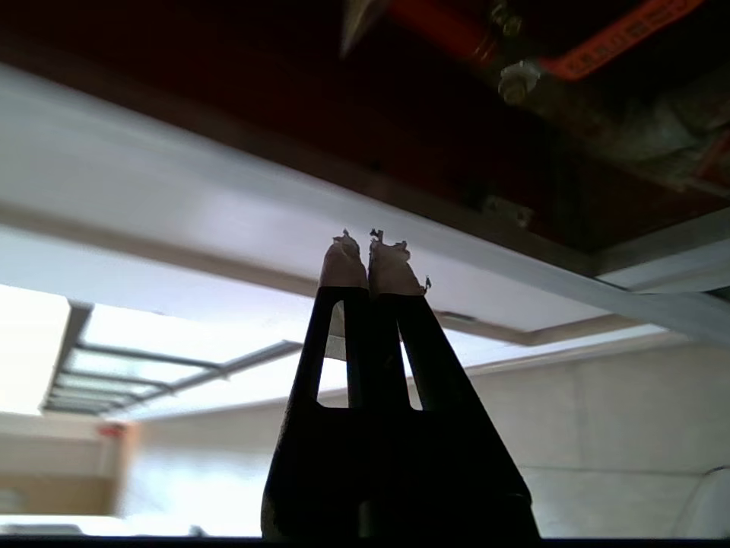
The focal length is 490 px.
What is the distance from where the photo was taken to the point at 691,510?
1151 millimetres

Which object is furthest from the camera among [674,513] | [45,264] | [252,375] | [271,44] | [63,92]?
[252,375]

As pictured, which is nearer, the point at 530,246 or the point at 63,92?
the point at 63,92

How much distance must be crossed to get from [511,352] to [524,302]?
36.8cm

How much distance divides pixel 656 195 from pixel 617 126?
7.1 centimetres

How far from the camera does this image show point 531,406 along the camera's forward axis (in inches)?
60.75

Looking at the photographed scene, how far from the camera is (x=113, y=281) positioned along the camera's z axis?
97.4 centimetres

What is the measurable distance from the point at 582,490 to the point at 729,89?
1310mm

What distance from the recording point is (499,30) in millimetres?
275

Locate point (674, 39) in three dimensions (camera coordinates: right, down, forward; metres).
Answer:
(0.186, -0.142, 0.317)

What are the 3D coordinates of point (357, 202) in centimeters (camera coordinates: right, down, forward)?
(-0.5, -3.9, 27.1)

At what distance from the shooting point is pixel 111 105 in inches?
7.96

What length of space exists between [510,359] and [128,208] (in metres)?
1.180

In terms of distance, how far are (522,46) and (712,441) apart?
1.207 meters

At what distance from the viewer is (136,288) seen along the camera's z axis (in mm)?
1014

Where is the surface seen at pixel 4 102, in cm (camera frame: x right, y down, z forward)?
(-14.8, -7.0, 19.1)

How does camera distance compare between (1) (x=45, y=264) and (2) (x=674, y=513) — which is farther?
(2) (x=674, y=513)

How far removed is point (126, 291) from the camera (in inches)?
40.92

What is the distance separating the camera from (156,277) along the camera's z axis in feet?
3.104

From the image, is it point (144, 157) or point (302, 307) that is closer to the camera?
point (144, 157)

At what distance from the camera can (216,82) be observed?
0.272 meters

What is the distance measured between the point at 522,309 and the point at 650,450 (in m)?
0.483

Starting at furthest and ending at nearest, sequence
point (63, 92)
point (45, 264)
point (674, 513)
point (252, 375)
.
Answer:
point (252, 375), point (674, 513), point (45, 264), point (63, 92)
